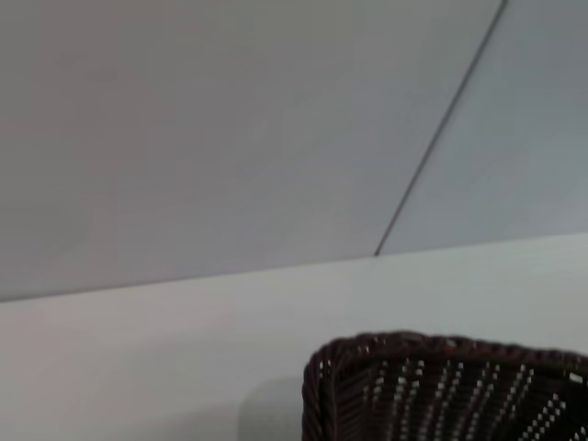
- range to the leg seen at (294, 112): no leg in view
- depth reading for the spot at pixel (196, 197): 38.1 cm
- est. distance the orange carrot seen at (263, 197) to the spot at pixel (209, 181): orange carrot not found
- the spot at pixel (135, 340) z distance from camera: 40.0 cm
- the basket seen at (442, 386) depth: 34.1 cm
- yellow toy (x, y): not visible
